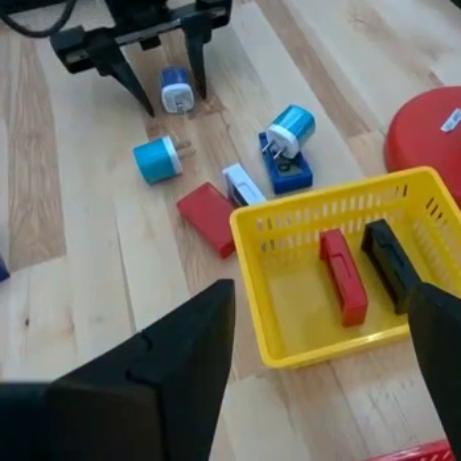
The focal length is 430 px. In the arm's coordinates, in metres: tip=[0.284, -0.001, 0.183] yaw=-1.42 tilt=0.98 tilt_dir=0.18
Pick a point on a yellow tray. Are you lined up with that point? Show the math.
Yellow tray: at (404, 197)
Going straight down, the gripper lands at: (314, 436)
Error right in the image: about 0.075 m
Error up in the image: about 0.159 m
Image right, in the arm's axes = (cos(yaw), sin(yaw)) = (cos(-1.42), sin(-1.42)) = (0.150, -0.989)
Image up, in the arm's axes = (-sin(yaw), cos(yaw)) = (0.989, 0.150)
Move = error right * image right + error up * image up = 0.075 * (0.150, -0.989) + 0.159 * (0.989, 0.150) = (0.169, -0.050) m
Goal = tip + move = (0.284, -0.001) + (0.169, -0.050) = (0.453, -0.051) m
Length of the move = sqrt(0.169^2 + (-0.050)^2) = 0.176 m
Lined up (within 0.02 m)? 0.176 >= 0.02, so no
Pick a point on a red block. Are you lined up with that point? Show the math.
Red block: at (337, 256)
Going straight down, the gripper lands at: (314, 436)
Error right in the image: about 0.020 m
Error up in the image: about 0.109 m
Image right, in the arm's axes = (cos(yaw), sin(yaw)) = (cos(-1.42), sin(-1.42)) = (0.150, -0.989)
Image up, in the arm's axes = (-sin(yaw), cos(yaw)) = (0.989, 0.150)
Move = error right * image right + error up * image up = 0.020 * (0.150, -0.989) + 0.109 * (0.989, 0.150) = (0.111, -0.003) m
Goal = tip + move = (0.284, -0.001) + (0.111, -0.003) = (0.395, -0.004) m
Length of the move = sqrt(0.111^2 + (-0.003)^2) = 0.111 m
Lined up (within 0.02 m)? 0.111 >= 0.02, so no
